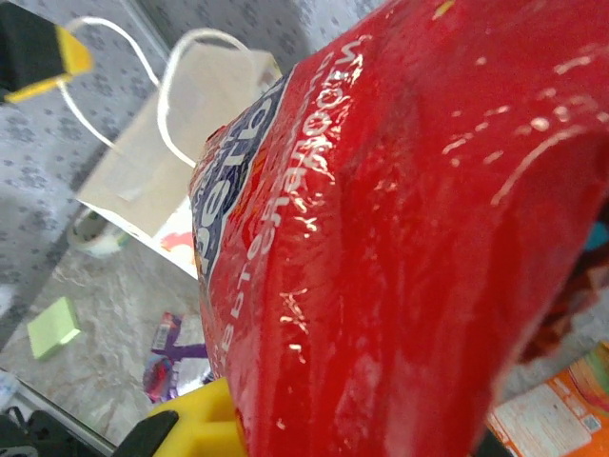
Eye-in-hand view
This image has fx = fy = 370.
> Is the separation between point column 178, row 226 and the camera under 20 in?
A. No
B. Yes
B
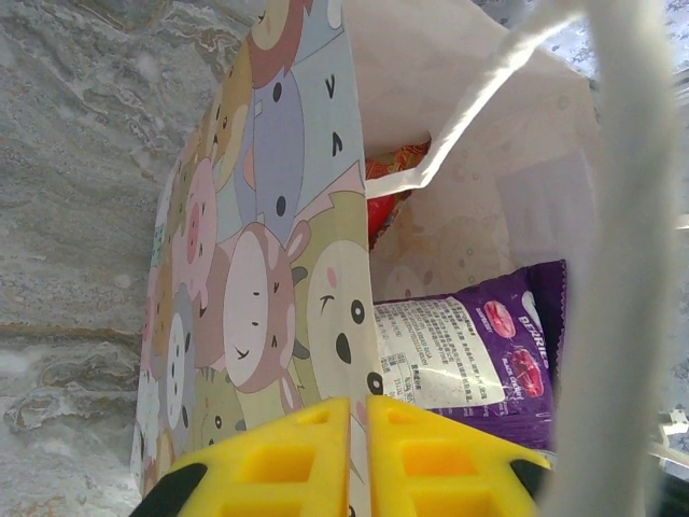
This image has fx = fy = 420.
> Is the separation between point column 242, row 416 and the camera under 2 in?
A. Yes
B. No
B
